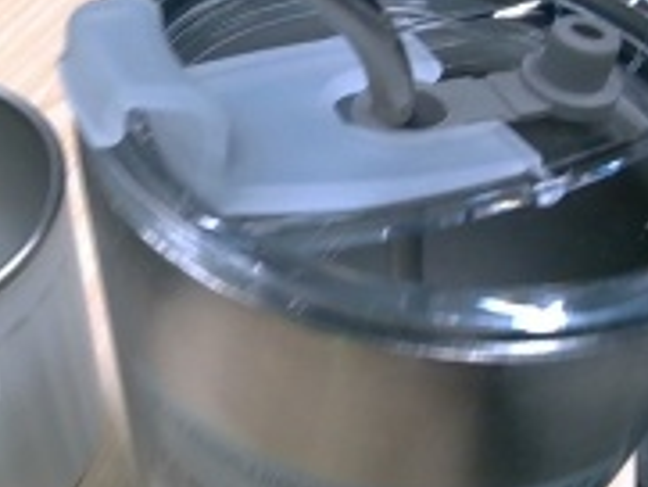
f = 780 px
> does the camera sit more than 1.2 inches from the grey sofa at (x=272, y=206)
grey sofa not found
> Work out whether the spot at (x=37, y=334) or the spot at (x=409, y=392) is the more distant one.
spot at (x=37, y=334)
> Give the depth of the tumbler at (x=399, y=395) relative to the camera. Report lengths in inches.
3.0
